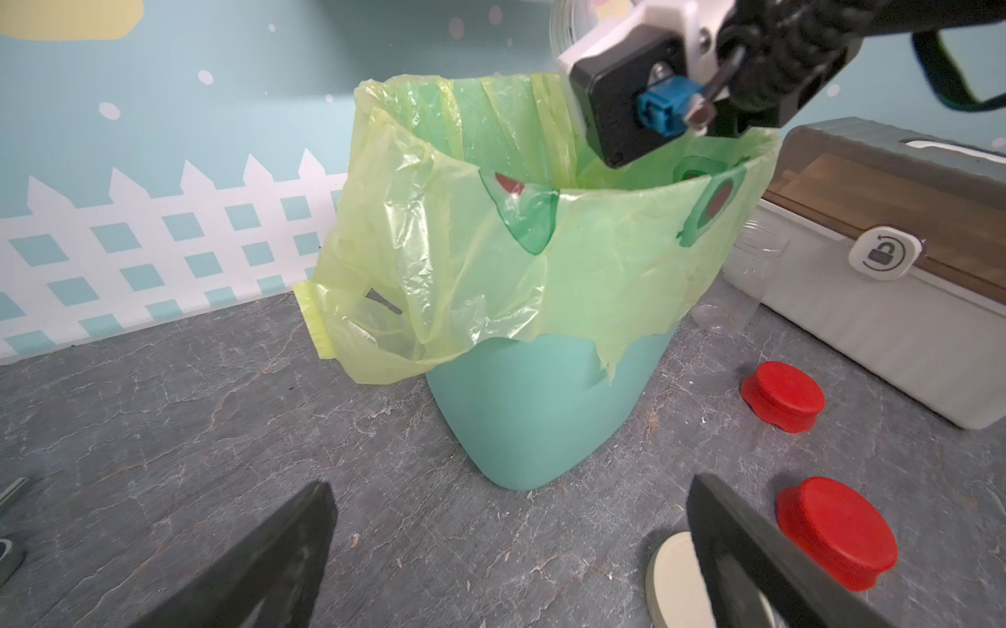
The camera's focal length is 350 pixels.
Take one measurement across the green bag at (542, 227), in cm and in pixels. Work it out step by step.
Real size ≈ 22.0 cm
Edges: (333, 230), (740, 225)
Apparent size = √((740 - 333)² + (230 - 225)²) = 407 px
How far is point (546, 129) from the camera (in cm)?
30.0
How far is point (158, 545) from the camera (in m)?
0.259
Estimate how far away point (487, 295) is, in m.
0.137
